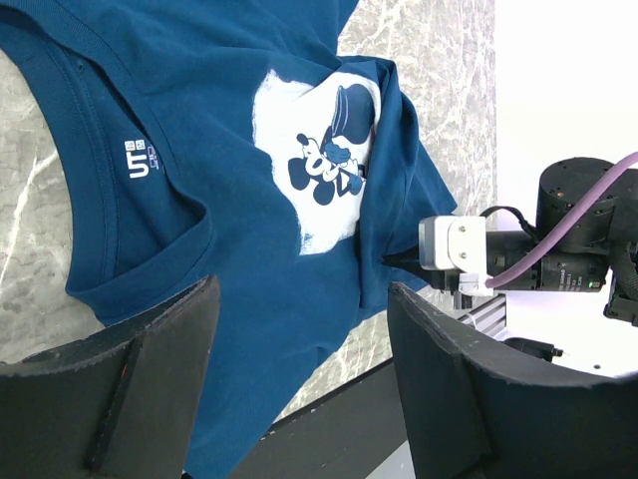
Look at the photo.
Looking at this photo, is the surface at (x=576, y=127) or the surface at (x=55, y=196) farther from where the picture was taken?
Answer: The surface at (x=576, y=127).
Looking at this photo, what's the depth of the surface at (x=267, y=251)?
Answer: About 30.0 centimeters.
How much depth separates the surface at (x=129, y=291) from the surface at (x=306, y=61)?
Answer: About 11.0 centimeters.
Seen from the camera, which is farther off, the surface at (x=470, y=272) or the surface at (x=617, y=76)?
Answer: The surface at (x=617, y=76).
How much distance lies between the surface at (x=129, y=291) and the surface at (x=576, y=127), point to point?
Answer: About 77.6 centimeters.
